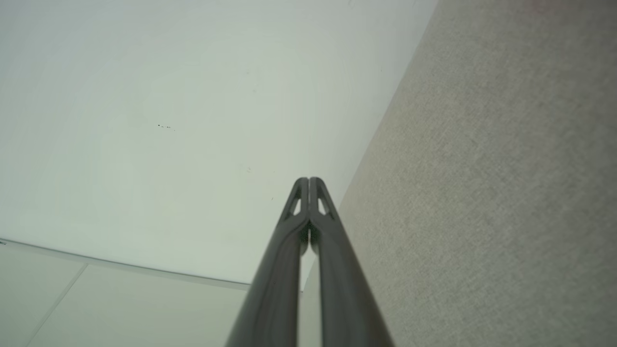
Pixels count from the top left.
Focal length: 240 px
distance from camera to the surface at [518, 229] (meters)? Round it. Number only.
0.14

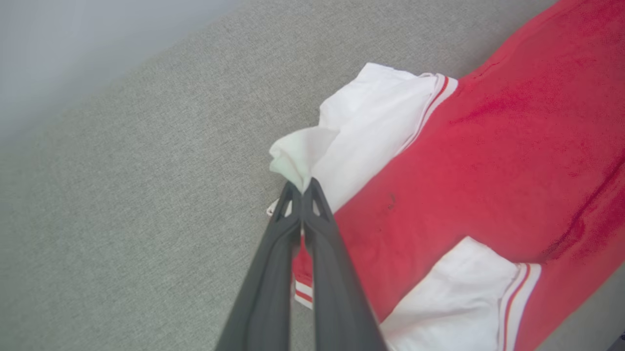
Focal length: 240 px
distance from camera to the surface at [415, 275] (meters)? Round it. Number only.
0.20

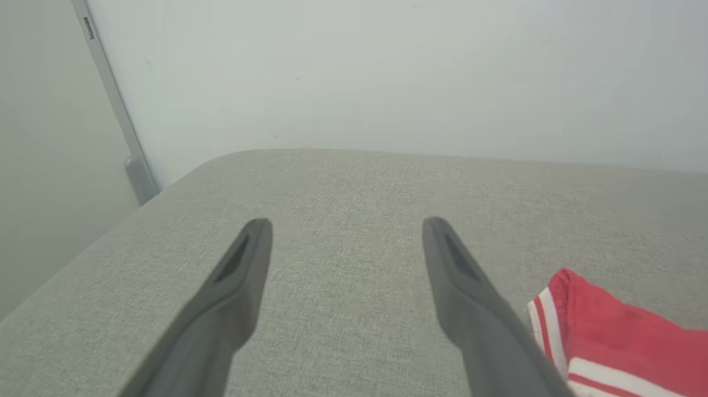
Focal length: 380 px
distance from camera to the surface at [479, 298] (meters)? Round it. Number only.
0.08

